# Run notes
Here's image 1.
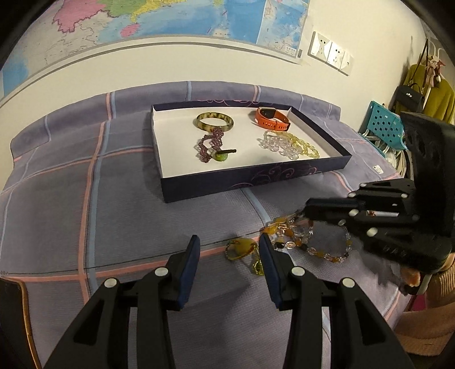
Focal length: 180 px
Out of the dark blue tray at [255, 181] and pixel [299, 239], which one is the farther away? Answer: The farther one is the dark blue tray at [255, 181].
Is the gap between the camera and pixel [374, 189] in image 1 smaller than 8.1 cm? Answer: no
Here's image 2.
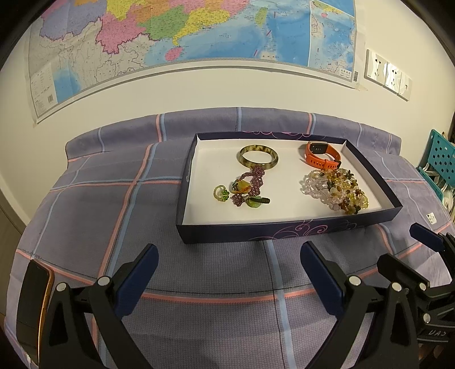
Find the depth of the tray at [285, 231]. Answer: Depth: 16.0 cm.
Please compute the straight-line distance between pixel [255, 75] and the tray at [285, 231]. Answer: Close to 31.5 cm.
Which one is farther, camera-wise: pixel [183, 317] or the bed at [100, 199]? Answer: The bed at [100, 199] is the more distant one.
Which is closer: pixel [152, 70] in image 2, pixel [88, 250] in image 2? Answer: Pixel [88, 250] in image 2 is closer.
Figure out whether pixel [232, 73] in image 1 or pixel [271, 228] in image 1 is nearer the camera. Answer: I'd say pixel [271, 228] in image 1.
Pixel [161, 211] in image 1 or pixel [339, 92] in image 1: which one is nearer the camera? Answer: Pixel [161, 211] in image 1 is in front.
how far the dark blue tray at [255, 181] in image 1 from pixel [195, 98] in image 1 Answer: Estimated: 26.5 cm.
